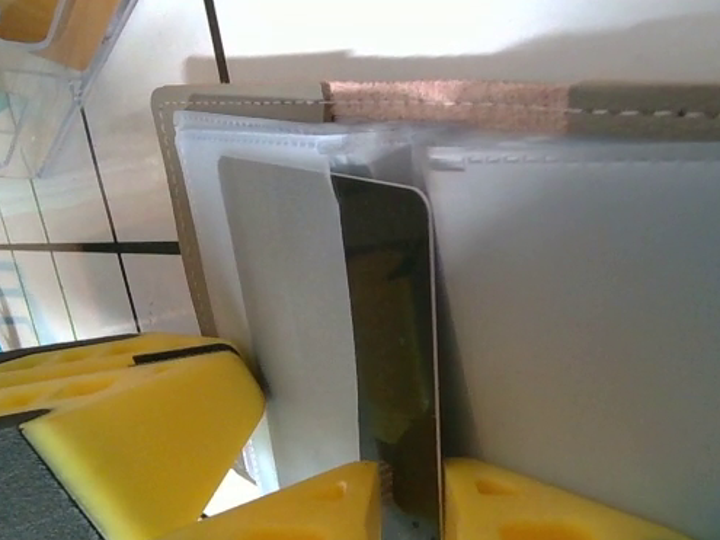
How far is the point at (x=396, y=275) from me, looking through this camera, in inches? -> 3 inches
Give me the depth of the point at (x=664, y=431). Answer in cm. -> 6 centimeters
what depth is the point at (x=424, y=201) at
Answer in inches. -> 3 inches
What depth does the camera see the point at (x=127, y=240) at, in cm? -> 20 centimeters
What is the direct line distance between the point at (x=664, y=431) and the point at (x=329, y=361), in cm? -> 6 centimeters
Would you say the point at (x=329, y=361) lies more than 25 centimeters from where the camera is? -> no
